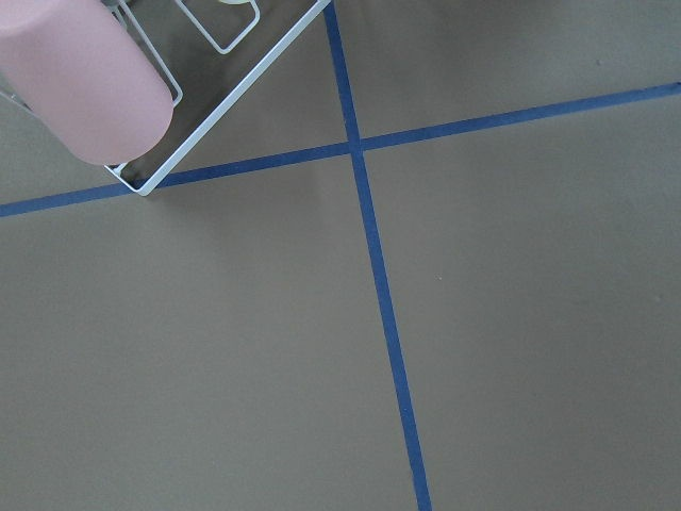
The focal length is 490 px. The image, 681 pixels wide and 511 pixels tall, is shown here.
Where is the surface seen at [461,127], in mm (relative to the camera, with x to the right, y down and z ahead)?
(96, -105, 396)

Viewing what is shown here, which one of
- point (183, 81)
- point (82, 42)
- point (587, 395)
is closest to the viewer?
point (82, 42)

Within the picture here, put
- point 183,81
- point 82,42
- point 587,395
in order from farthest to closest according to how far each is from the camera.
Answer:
point 183,81
point 587,395
point 82,42

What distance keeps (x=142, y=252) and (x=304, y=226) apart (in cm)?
12.9

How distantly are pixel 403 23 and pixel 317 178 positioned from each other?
0.147 meters

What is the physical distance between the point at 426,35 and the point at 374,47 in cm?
4.4

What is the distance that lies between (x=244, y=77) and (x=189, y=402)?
0.261 m

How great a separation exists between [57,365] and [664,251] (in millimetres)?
478

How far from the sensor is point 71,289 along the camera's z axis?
38.7 cm

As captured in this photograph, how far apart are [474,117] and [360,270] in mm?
154

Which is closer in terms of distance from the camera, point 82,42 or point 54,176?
point 82,42

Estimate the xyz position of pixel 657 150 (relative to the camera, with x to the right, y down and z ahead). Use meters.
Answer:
(0.251, -0.086, 0.392)

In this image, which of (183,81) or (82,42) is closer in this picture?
(82,42)

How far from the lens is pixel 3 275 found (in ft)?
1.273

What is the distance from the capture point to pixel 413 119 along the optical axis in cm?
39.7

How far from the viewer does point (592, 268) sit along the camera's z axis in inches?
15.12

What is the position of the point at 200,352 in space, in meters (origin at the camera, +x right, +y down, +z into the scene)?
(-0.108, 0.073, 0.381)

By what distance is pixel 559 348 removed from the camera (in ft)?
1.242

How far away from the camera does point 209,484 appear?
0.371 metres

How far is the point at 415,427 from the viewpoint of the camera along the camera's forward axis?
1.227 ft

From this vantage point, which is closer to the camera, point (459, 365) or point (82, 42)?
point (82, 42)

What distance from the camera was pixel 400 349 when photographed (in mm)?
380

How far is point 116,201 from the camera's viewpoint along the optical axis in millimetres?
393
